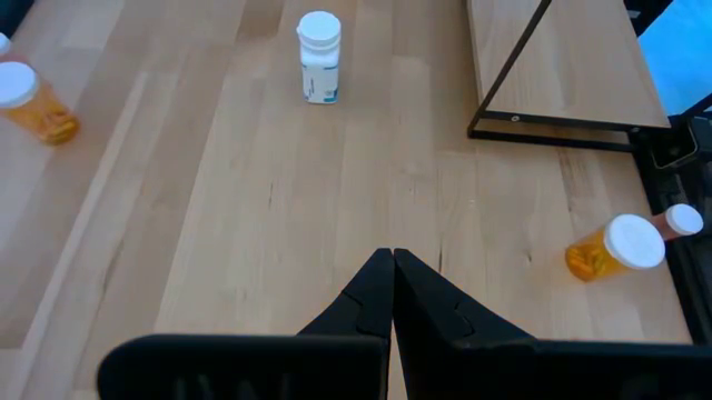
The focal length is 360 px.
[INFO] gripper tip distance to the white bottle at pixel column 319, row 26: 11.5in.
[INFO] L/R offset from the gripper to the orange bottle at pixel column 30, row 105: Left 11.5in.
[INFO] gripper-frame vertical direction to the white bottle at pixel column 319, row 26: Up.
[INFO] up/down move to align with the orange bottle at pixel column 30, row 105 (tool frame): Up 1.2in.
